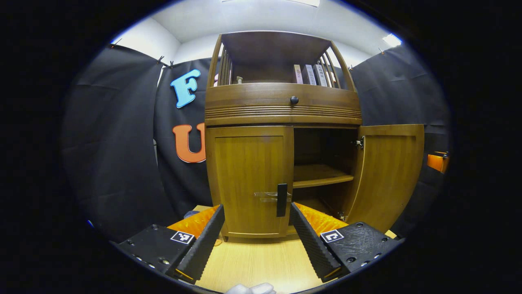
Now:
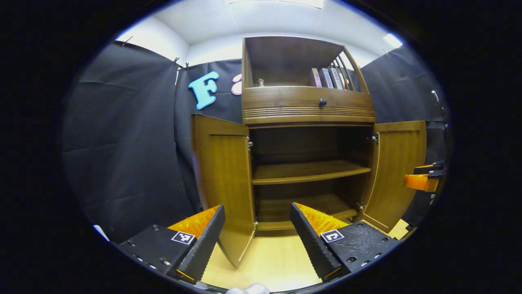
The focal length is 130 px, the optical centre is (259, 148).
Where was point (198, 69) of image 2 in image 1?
[182, 67]
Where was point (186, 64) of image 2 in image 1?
[171, 62]
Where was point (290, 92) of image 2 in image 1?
[258, 89]
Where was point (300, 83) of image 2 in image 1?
[280, 80]
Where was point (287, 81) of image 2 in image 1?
[268, 79]
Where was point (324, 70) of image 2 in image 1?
[308, 67]
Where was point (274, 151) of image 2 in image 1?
hidden
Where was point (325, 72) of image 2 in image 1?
[309, 69]
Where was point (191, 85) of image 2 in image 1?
[172, 83]
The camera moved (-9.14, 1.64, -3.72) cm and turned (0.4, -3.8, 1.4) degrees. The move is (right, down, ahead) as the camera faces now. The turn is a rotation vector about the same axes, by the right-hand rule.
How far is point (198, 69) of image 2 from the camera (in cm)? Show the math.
Same point in image 1: (182, 67)
Lens distortion: too large to triangulate
Depth by eye ≈ 81.2 cm
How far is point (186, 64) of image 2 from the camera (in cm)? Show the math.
Same point in image 1: (171, 62)
Lens distortion: too large to triangulate
Depth by eye ≈ 78.7 cm
